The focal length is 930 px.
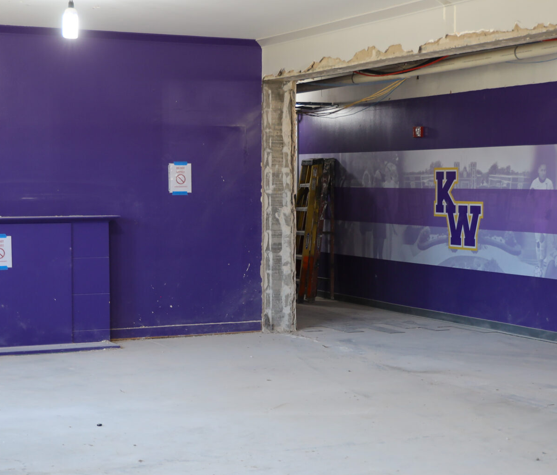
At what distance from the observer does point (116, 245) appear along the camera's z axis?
8.40 meters

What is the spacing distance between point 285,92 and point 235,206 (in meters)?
1.19

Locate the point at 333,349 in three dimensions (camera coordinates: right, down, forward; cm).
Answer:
(47, 96, 786)

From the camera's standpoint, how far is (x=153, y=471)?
4.48 metres

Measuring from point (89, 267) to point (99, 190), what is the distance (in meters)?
0.71

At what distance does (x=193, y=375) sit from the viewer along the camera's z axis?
6.84 meters

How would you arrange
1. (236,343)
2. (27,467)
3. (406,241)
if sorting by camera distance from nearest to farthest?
(27,467), (236,343), (406,241)

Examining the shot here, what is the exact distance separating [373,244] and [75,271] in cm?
392

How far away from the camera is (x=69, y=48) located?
8.18 m

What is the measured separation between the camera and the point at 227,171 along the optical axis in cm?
883

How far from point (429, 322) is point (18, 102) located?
14.8 feet

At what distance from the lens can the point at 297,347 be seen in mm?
8007

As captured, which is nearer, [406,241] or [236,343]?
[236,343]

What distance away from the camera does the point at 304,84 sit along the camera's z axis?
35.2ft

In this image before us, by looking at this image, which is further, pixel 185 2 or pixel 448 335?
pixel 448 335

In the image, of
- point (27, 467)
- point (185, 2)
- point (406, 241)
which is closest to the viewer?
point (27, 467)

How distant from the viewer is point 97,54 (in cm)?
828

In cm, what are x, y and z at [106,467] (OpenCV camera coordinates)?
(-83, 112, 456)

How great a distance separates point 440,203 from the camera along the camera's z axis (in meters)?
9.58

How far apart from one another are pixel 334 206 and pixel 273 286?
2.77m

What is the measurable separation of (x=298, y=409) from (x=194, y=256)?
128 inches

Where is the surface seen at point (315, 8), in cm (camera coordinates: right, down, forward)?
(28, -174, 703)

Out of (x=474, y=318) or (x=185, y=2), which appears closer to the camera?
(x=185, y=2)
